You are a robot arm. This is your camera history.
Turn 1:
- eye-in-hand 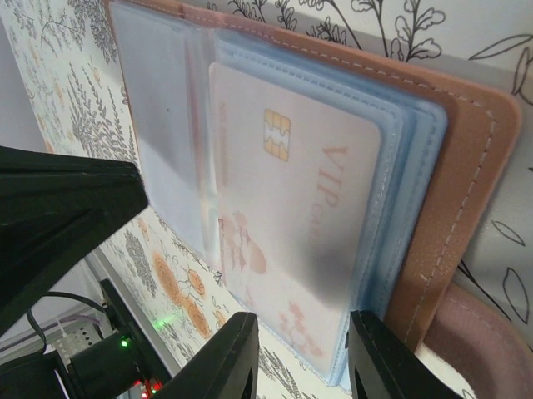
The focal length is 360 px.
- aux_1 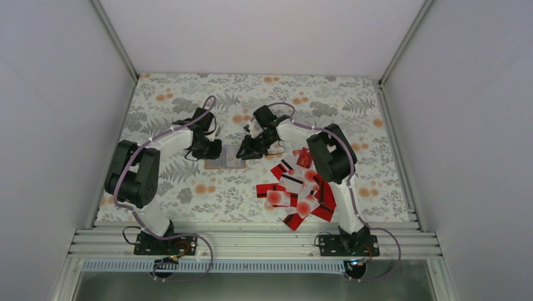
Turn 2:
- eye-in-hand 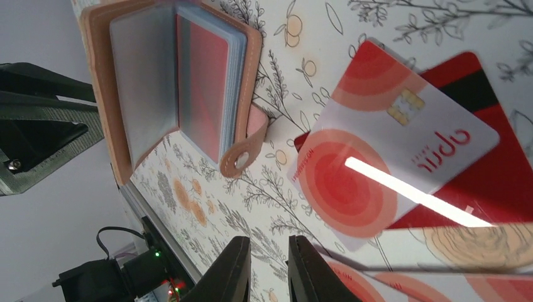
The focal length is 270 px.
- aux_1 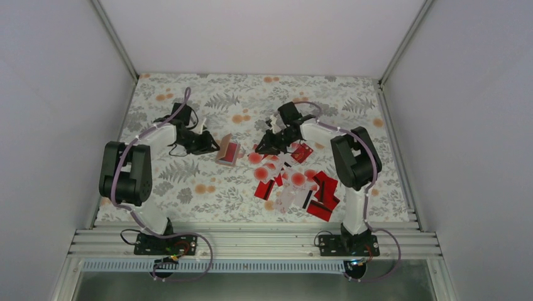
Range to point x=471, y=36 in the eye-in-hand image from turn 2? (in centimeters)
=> The distance between the camera and point x=471, y=36 in the eye-in-hand image from turn 2 comes out to 7.6 cm.
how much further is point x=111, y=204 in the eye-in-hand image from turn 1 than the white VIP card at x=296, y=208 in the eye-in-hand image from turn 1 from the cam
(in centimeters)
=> From the camera, point x=111, y=204 in the eye-in-hand image from turn 1 is more distant than the white VIP card at x=296, y=208 in the eye-in-hand image from turn 1 by 4.1 cm.
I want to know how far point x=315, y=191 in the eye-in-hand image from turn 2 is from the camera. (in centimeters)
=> The photo places point x=315, y=191 in the eye-in-hand image from turn 2 at a depth of 14.3 cm.
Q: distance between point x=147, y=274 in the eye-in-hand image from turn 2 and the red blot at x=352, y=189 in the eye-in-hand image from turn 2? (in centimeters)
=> Point x=147, y=274 in the eye-in-hand image from turn 2 and the red blot at x=352, y=189 in the eye-in-hand image from turn 2 are 41.8 cm apart.
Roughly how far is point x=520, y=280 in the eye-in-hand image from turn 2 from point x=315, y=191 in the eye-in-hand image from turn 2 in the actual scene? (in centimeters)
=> The straight-line distance between point x=520, y=280 in the eye-in-hand image from turn 2 and point x=315, y=191 in the eye-in-hand image from turn 2 is 8.2 cm.
